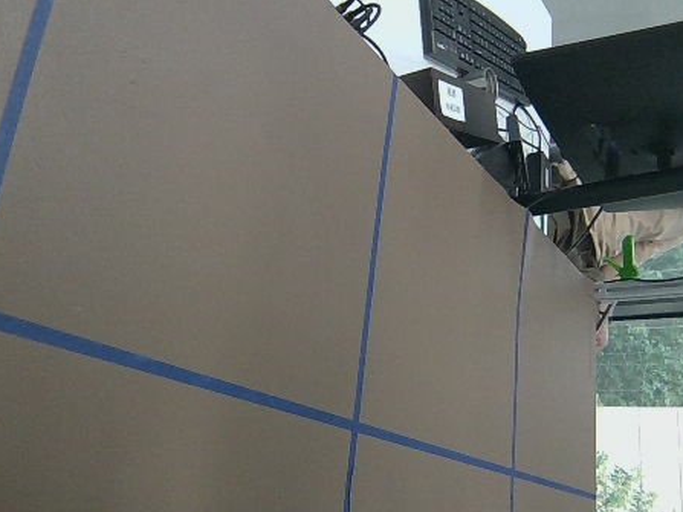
From the camera's viewpoint, the closer of the spot at <405, 176> and the spot at <147, 347> is the spot at <147, 347>.
From where the picture was taken, the spot at <498, 135> is about 1155 mm away.
Looking through the camera, the spot at <162, 355> is about 489 mm away.
The camera is separated from the spot at <185, 188> by 523 mm.
Between the spot at <497, 410> and the spot at <416, 223>, the one lying at greater depth is the spot at <497, 410>.
